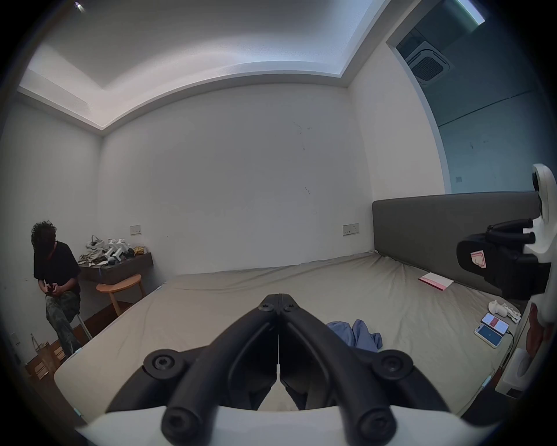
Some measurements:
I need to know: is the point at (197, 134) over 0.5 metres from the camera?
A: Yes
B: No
A
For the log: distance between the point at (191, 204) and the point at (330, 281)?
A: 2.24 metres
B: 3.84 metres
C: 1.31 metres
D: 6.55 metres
C
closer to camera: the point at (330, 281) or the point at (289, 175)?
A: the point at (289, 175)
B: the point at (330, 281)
B
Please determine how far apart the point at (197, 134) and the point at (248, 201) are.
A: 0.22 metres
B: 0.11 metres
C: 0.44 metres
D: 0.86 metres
D
